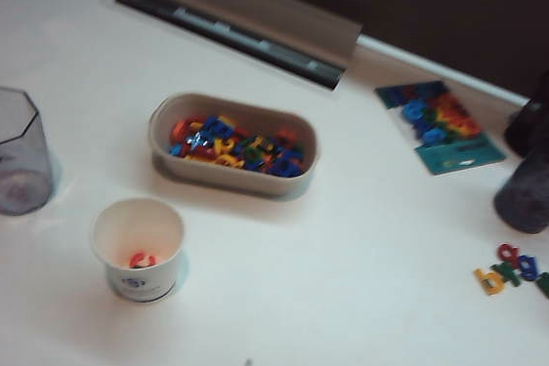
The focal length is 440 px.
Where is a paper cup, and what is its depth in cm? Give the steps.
Pixel: (135, 225)
Edges: (127, 297), (142, 198)
Apparent size = sqrt((142 - 127)**2 + (297 - 198)**2) = 100 px
True size ~ 9.0 cm
Distance = focal length * true size / apparent size = 440 * 9.0 / 100 = 39.6 cm
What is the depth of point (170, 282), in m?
0.40
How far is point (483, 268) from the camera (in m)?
0.51
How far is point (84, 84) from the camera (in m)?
0.58
